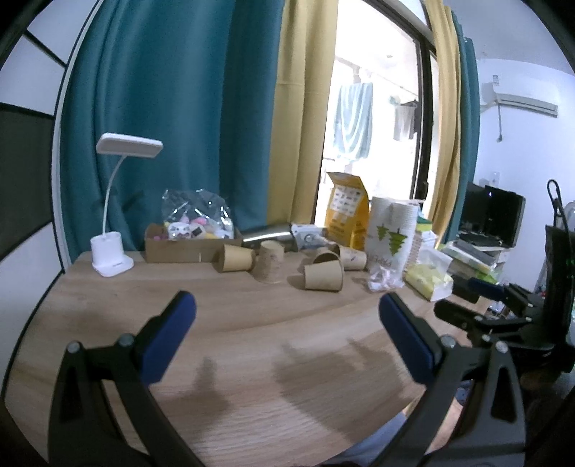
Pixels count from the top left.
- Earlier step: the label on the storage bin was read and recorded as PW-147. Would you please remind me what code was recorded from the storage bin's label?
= PW-147
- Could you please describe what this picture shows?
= A wooden table by a curtained window holds a desk lamp, several small wooden blocks, a yellow packet and other household items, with black gripper parts in the foreground and another robotic device at the right.
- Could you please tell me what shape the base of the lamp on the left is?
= Round
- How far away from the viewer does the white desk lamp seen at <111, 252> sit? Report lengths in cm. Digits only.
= 41.4
